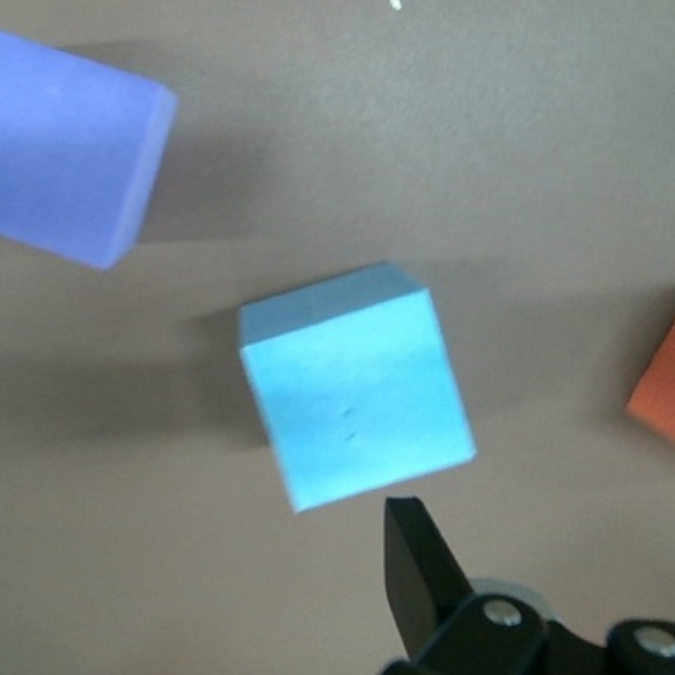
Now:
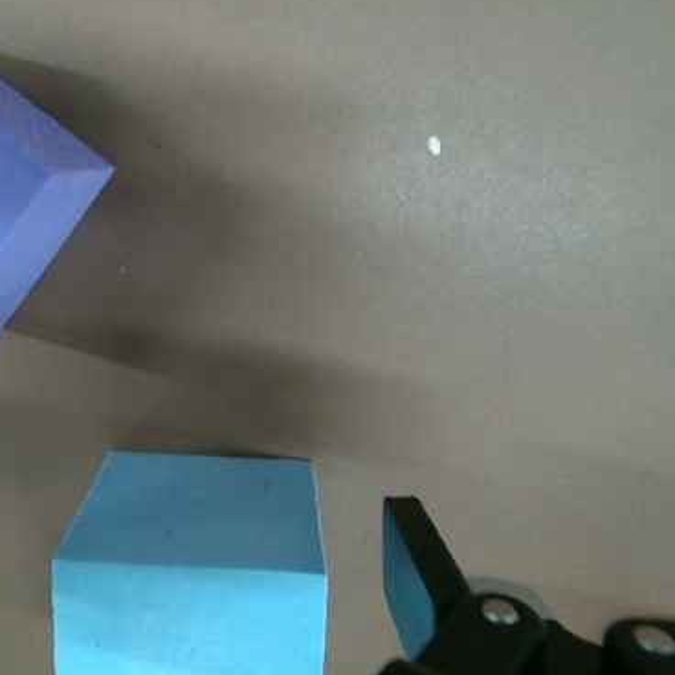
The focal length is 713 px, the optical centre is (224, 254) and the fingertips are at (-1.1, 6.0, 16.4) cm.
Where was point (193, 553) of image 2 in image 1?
[332, 316]
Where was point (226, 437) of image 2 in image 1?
[319, 267]
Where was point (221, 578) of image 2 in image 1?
[357, 319]
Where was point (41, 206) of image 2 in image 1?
[156, 116]
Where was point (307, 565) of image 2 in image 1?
[411, 289]
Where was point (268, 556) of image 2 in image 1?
[383, 296]
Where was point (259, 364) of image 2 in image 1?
[326, 205]
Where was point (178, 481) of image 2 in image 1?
[299, 299]
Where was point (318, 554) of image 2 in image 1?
[415, 287]
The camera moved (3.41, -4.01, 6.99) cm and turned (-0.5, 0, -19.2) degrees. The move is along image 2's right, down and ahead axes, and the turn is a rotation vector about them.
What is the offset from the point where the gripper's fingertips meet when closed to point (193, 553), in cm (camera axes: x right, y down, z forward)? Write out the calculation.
Same point in image 1: (332, 316)
Lens distortion: small
Corrected for the turn = (332, 316) rotated by (0.5, 0, 19.2) degrees = (307, 342)
Disparity in y = 342 - 553 = -211 px
Pixels from centre = 342 - 254 = 88 px
Depth = (focal length × move down - pixels from centre × move ahead) / disparity = (713 × (-4.01) - 88 × 6.99) / (-211) = (-2859.13 - 615.12) / (-211) = -3474.25 / (-211) = 16.5 cm
Right of the camera = (x - centre x) × depth / focal length = (193 - 224) × 16.5 / 713 = -0.7 cm
Down from the camera = (y - centre y) × depth / focal length = (553 - 254) × 16.5 / 713 = 6.9 cm
Offset = (right, down, depth) - fingertips = (-0.7, 6.9, 16.5) - (-1.1, 6.0, 16.4) = (0.4, 0.9, 0.1) cm
Would closing now pinch that exact spot? maybe
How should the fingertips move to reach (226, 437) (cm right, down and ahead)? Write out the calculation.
Same point in image 1: (319, 267)
Lens distortion: small
Corrected for the turn = (319, 267) rotated by (0.5, 0, 19.2) degrees = (310, 291)
Disparity in y = 291 - 437 = -146 px
Pixels from centre = 291 - 254 = 37 px
Depth = (focal length × move down - pixels from centre × move ahead) / disparity = (713 × (-4.01) - 37 × 6.99) / (-146) = (-2859.13 - 258.63) / (-146) = -3117.76 / (-146) = 21.4 cm
Right of the camera = (x - centre x) × depth / focal length = (226 - 224) × 21.4 / 713 = 0.1 cm
Down from the camera = (y - centre y) × depth / focal length = (437 - 254) × 21.4 / 713 = 5.5 cm
Offset = (right, down, depth) - fingertips = (0.1, 5.5, 21.4) - (-1.1, 6.0, 16.4) = (1.2, -0.5, 5.0) cm
Would closing now pinch that exact spot? no
